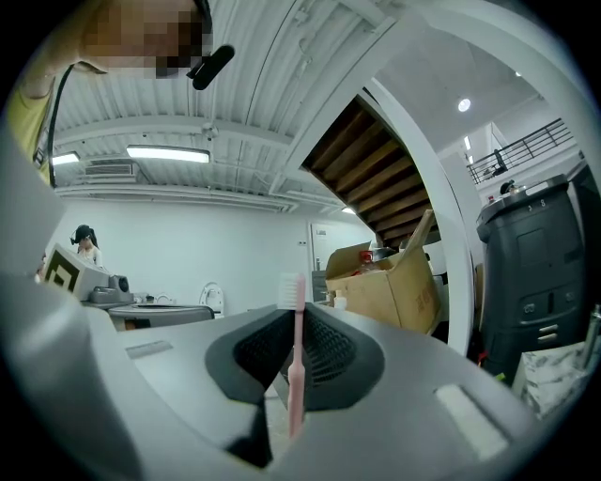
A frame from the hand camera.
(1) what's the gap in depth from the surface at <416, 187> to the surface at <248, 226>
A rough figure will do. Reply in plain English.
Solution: Along the depth axis, the surface at <248, 226> lies beyond the surface at <416, 187> by 119cm.
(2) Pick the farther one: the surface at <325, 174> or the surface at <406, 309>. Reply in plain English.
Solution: Given the surface at <325, 174> and the surface at <406, 309>, the farther one from the lens is the surface at <325, 174>.
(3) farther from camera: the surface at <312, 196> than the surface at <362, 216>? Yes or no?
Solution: yes
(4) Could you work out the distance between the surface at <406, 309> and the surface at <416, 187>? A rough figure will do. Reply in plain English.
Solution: Measured in 3D, the distance from the surface at <406, 309> to the surface at <416, 187> is 187cm.
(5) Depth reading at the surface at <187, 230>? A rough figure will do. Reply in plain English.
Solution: The distance from the camera to the surface at <187, 230> comes out to 223cm.
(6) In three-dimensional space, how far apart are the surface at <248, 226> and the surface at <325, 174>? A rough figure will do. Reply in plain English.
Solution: Measured in 3D, the distance from the surface at <248, 226> to the surface at <325, 174> is 178cm.
